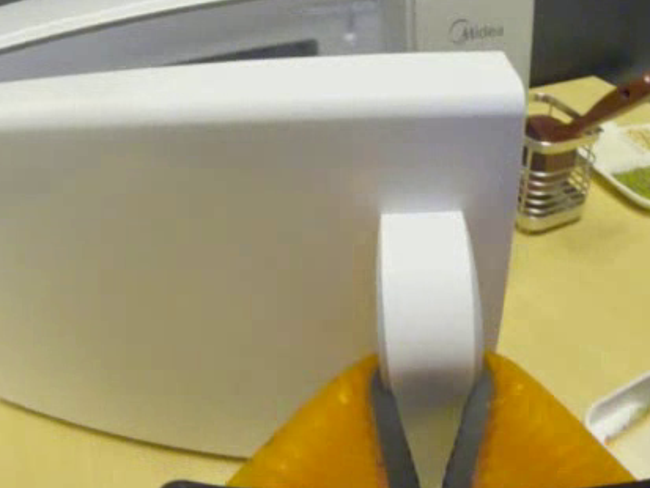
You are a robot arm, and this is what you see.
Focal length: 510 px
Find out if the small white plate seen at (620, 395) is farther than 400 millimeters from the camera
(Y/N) N
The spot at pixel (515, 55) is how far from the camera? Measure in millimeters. Roughly 249 millimeters
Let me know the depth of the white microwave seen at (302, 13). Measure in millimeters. Roughly 230 millimeters
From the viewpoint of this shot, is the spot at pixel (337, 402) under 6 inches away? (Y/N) Y
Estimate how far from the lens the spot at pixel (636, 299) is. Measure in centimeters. Roughly 35.5 centimeters
